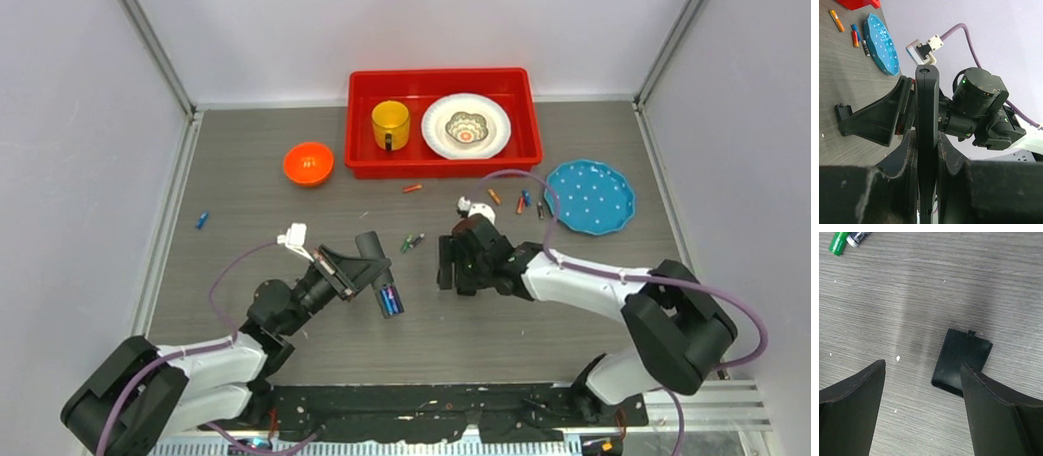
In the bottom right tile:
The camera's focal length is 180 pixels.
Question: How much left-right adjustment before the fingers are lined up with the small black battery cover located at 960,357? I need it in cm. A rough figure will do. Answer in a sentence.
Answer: Relative to the jaws, the side-to-side position of the small black battery cover located at 960,357 is 3 cm to the right.

